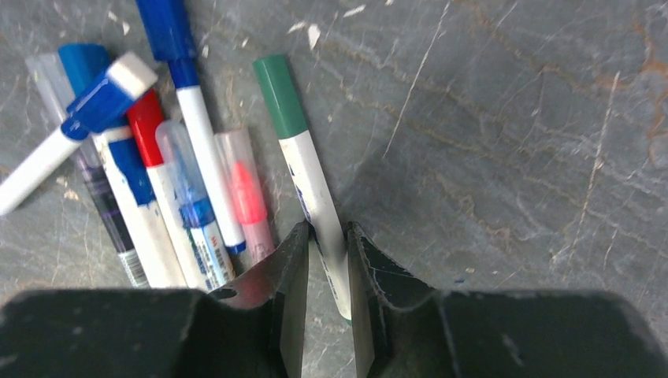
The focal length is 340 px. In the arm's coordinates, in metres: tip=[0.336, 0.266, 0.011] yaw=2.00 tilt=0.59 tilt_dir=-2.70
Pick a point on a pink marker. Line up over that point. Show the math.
Pink marker: pixel (232, 141)
Spot straight below the gripper: (328, 228)
Error right in the image ≈ -0.037 m
Error up in the image ≈ 0.039 m
Image right, in the arm's axes = (cos(yaw), sin(yaw)) = (cos(2.00), sin(2.00)) = (-0.416, 0.909)
Image up, in the arm's axes = (-sin(yaw), cos(yaw)) = (-0.909, -0.416)
Move = error right × image right + error up × image up = -0.037 × (-0.416, 0.909) + 0.039 × (-0.909, -0.416) = (-0.020, -0.050) m
New position = tip + move = (0.336, 0.266) + (-0.020, -0.050) = (0.316, 0.216) m
Distance to move = √((-0.020)² + (-0.050)²) = 0.054 m
Lined up before moving (within 0.02 m)? 0.054 ≥ 0.02, so no
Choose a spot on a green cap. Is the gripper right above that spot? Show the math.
Green cap: pixel (279, 94)
Spot straight below the gripper: (328, 228)
Error right in the image ≈ -0.018 m
Error up in the image ≈ 0.058 m
Image right, in the arm's axes = (cos(yaw), sin(yaw)) = (cos(2.00), sin(2.00)) = (-0.416, 0.909)
Image up, in the arm's axes = (-sin(yaw), cos(yaw)) = (-0.909, -0.416)
Move = error right × image right + error up × image up = -0.018 × (-0.416, 0.909) + 0.058 × (-0.909, -0.416) = (-0.045, -0.040) m
New position = tip + move = (0.336, 0.266) + (-0.045, -0.040) = (0.291, 0.226) m
Distance to move = √((-0.045)² + (-0.040)²) = 0.060 m
Lined up (within 0.02 m)? 0.060 ≥ 0.02, so no
